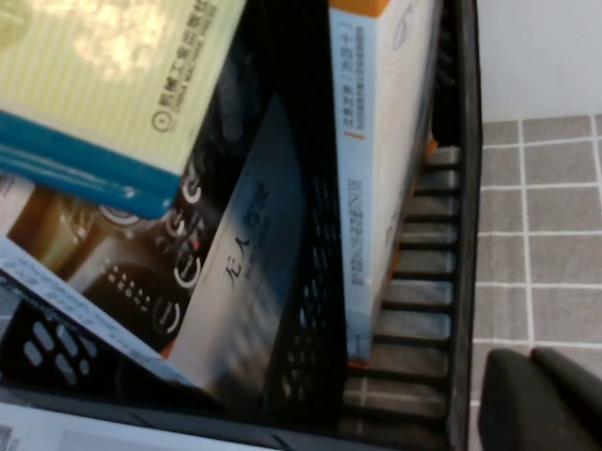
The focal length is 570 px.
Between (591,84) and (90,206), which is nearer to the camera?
(90,206)

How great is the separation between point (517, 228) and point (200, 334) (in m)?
0.229

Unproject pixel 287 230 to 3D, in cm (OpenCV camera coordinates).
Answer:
(-0.8, -0.5, 38.5)

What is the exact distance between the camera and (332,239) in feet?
1.225

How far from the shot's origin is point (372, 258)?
0.241m

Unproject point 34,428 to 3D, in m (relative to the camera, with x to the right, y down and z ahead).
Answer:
(-0.161, 0.116, 0.350)

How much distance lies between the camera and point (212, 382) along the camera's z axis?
0.314 meters

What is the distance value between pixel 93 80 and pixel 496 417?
5.57 inches

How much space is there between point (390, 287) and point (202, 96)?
0.790ft

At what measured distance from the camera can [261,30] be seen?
337mm

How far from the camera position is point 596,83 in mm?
408

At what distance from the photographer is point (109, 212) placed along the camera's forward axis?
0.779 feet

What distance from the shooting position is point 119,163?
0.574 feet

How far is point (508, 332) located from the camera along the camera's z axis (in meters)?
0.355

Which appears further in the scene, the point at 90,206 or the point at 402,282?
the point at 402,282

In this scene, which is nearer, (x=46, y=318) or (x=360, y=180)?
(x=360, y=180)

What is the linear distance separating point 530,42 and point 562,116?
0.243 feet

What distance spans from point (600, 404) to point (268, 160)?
11.23 inches

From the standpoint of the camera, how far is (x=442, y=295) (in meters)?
0.372

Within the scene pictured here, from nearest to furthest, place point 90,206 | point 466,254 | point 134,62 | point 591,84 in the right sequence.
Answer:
point 134,62 < point 90,206 < point 466,254 < point 591,84

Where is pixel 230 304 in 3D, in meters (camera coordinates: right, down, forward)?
(-0.039, 0.039, 0.328)

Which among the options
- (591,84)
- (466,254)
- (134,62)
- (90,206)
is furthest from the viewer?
(591,84)

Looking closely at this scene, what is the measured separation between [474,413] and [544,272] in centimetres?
10.5
